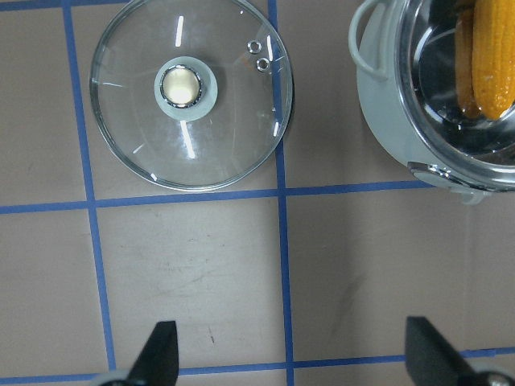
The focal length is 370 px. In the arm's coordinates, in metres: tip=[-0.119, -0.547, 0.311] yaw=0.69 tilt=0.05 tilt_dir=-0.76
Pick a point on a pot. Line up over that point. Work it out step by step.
Pot: at (385, 105)
Where the gripper would land: (268, 202)
Error right in the image: about 0.111 m
Error up in the image: about 0.111 m
Image right, in the arm's axes = (cos(yaw), sin(yaw)) = (cos(0.69), sin(0.69)) = (0.771, 0.637)
Image up, in the arm's axes = (-sin(yaw), cos(yaw)) = (-0.637, 0.771)
Move = error right * image right + error up * image up = 0.111 * (0.771, 0.637) + 0.111 * (-0.637, 0.771) = (0.015, 0.156) m
Goal = tip + move = (-0.119, -0.547) + (0.015, 0.156) = (-0.104, -0.391) m
Length of the move = sqrt(0.015^2 + 0.156^2) = 0.157 m
Lined up before moving (within 0.02 m)? 0.157 >= 0.02, so no
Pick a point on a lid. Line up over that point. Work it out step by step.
Lid: at (137, 129)
Where the gripper would land: (268, 202)
Error right in the image: about -0.159 m
Error up in the image: about 0.093 m
Image right, in the arm's axes = (cos(yaw), sin(yaw)) = (cos(0.69), sin(0.69)) = (0.771, 0.637)
Image up, in the arm's axes = (-sin(yaw), cos(yaw)) = (-0.637, 0.771)
Move = error right * image right + error up * image up = -0.159 * (0.771, 0.637) + 0.093 * (-0.637, 0.771) = (-0.182, -0.030) m
Goal = tip + move = (-0.119, -0.547) + (-0.182, -0.030) = (-0.301, -0.577) m
Length of the move = sqrt((-0.182)^2 + (-0.030)^2) = 0.184 m
Lined up before moving (within 0.02 m)? 0.184 >= 0.02, so no
